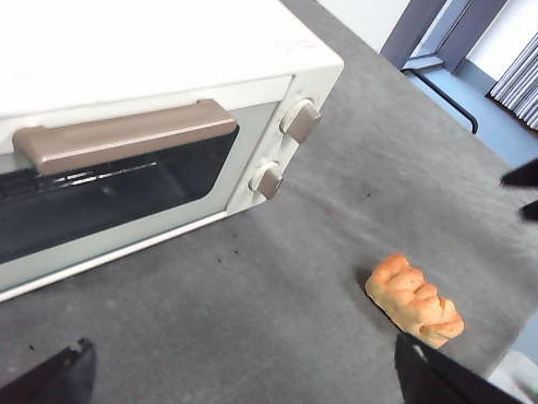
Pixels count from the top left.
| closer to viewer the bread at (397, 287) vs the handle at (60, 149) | handle |
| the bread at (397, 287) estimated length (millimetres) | 101 |
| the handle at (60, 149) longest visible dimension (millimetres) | 131 |
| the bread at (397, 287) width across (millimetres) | 57 |
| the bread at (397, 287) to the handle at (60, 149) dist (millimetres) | 385 |
